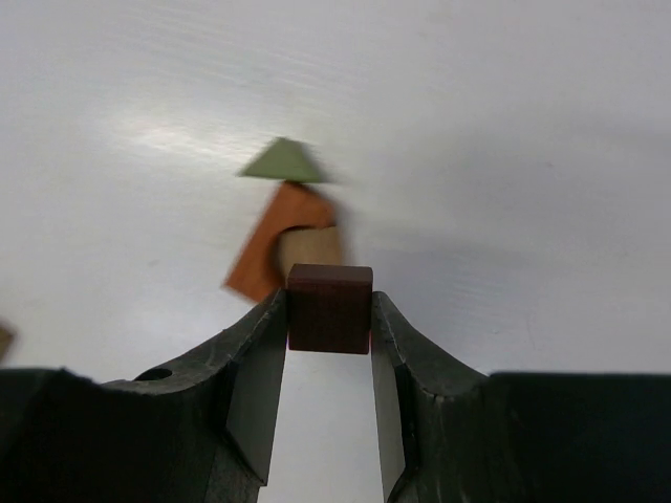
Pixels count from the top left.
Compute the depth of the spot at pixel (501, 337) in camera coordinates.
(A) 23.2cm
(B) 14.8cm
(C) 9.4cm
(A) 23.2cm
For my depth test, please say which of the spot at pixel (393, 411) and the spot at pixel (235, 124) is the farther object.
(A) the spot at pixel (393, 411)
(B) the spot at pixel (235, 124)
(B) the spot at pixel (235, 124)
please estimate depth for the spot at pixel (445, 206)
(A) 21.9cm
(B) 4.6cm
(C) 47.8cm
(D) 10.0cm
(A) 21.9cm
Find the distance between the spot at pixel (445, 206) and the spot at pixel (189, 80).
(A) 8.5cm
(B) 45.0cm
(C) 14.9cm
(D) 25.9cm
(C) 14.9cm
